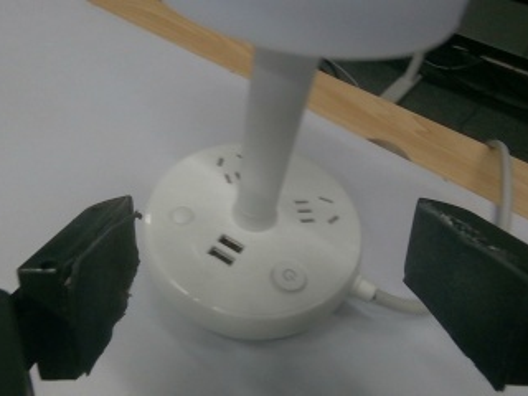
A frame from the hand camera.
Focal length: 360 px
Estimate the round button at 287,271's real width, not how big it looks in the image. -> Looks like 0.6 in.
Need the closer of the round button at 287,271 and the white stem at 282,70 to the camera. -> Pretty sure it's the white stem.
